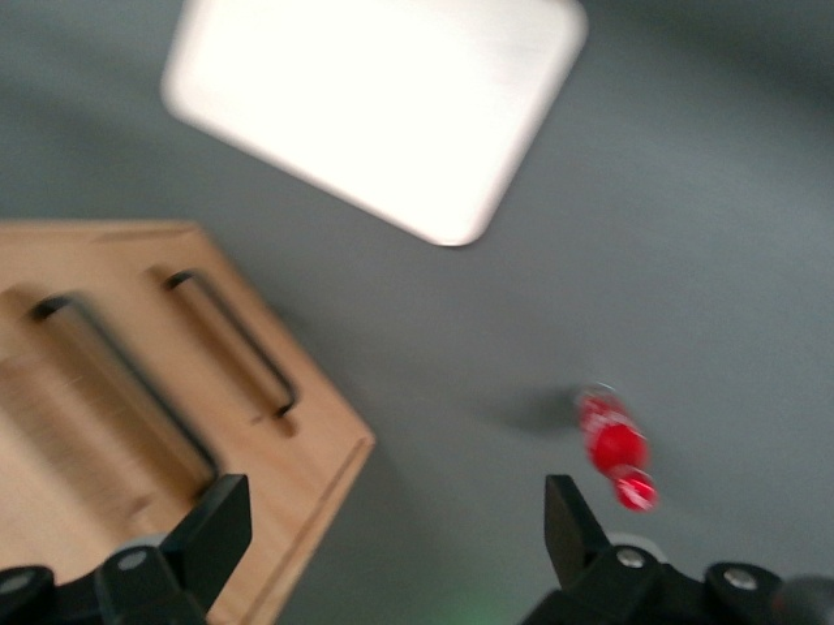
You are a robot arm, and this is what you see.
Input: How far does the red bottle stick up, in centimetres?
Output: 18.1
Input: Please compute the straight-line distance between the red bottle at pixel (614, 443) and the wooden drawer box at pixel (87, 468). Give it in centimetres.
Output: 40.9
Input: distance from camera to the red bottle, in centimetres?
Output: 45.8
